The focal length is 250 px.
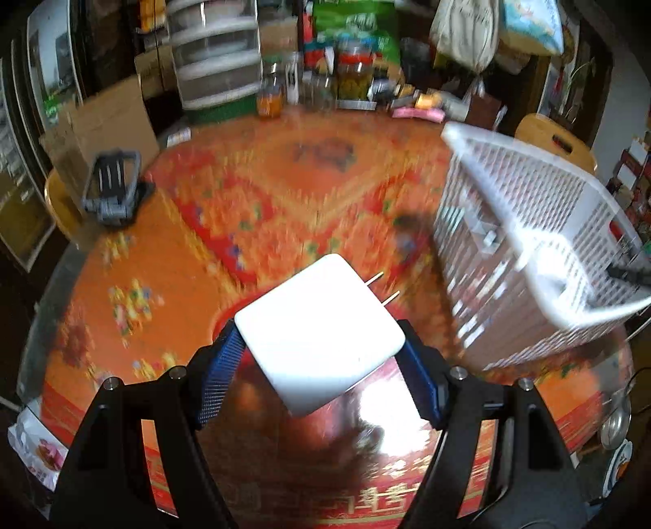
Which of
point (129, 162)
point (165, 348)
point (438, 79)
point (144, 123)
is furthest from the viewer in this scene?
point (438, 79)

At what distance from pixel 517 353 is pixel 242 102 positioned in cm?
72.9

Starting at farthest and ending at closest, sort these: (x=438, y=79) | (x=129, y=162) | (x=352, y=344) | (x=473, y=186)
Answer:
(x=438, y=79) → (x=129, y=162) → (x=473, y=186) → (x=352, y=344)

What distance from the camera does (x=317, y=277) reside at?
0.363ft

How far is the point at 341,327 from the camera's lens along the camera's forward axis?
0.099 m

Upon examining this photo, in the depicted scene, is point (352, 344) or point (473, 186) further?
point (473, 186)

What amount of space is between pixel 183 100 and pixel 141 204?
1.264ft

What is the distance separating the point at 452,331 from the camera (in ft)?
0.696

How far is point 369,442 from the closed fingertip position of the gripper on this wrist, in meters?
0.122

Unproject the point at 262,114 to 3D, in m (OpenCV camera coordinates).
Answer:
(-0.139, -0.354, 0.539)

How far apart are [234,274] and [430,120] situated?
631 millimetres

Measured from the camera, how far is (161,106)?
84.7 cm

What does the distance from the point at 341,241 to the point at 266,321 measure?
0.651ft

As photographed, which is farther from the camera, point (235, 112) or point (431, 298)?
point (235, 112)

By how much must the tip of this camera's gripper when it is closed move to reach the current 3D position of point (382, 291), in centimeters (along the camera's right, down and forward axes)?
(6.4, -0.1, 11.6)

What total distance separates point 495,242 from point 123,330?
364 millimetres

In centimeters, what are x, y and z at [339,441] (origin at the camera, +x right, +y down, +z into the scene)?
(1.7, 14.5, 15.9)

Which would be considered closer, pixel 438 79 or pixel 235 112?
pixel 235 112

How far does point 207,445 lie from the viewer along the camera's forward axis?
15.2 centimetres

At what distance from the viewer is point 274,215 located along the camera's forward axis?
32.0 centimetres

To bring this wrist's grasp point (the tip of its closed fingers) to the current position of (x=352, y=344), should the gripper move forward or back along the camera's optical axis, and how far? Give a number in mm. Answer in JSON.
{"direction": "back", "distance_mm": 35}

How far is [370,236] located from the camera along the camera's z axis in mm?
293

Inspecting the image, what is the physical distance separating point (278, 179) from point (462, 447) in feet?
1.262

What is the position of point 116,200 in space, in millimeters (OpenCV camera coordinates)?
(-331, -94, 304)

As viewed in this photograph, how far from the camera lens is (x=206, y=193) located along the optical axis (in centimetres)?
35.8

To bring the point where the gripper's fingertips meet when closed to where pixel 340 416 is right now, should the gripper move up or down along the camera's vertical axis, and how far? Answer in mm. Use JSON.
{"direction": "down", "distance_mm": 93}

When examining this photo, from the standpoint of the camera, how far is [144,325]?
0.220 meters
